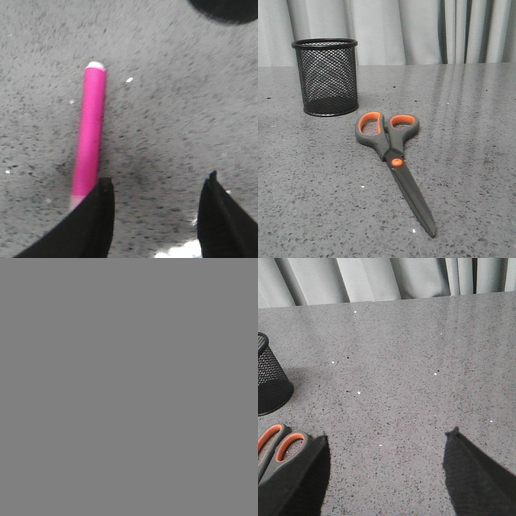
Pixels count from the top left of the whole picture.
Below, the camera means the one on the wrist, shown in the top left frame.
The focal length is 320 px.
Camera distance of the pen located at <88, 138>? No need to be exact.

It's roughly 23 cm from the lens.

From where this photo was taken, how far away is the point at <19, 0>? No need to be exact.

27 cm from the camera.

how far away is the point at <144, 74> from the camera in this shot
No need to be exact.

It's about 25 cm away.

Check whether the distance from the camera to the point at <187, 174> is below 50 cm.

yep

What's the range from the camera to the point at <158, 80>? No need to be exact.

Somewhere near 25 cm.

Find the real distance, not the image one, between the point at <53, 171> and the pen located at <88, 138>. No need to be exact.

Straight line: 3 cm.

